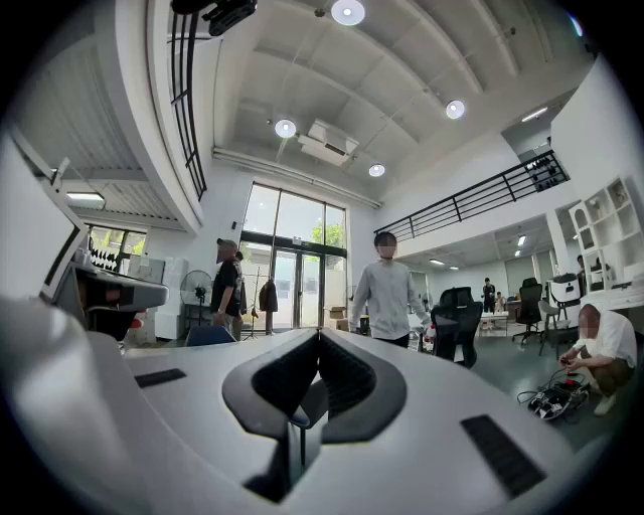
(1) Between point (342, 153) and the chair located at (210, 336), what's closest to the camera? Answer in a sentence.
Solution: When point (342, 153) and the chair located at (210, 336) are compared by distance to the camera, the closer is the chair located at (210, 336).
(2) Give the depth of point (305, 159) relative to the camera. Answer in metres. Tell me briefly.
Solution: The camera is separated from point (305, 159) by 5.30 meters.
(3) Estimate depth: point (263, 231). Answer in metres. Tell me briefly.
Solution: The distance from the camera to point (263, 231) is 4.54 meters.
